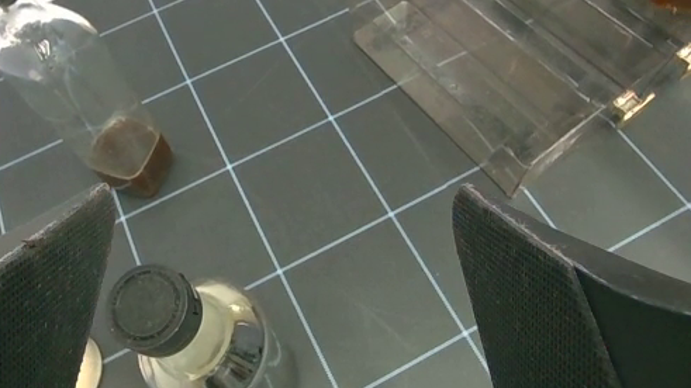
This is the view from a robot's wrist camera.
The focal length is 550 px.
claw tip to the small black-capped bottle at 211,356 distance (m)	0.119
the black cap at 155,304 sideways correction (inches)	left 1.8
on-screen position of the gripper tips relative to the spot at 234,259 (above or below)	above
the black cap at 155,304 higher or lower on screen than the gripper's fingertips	lower
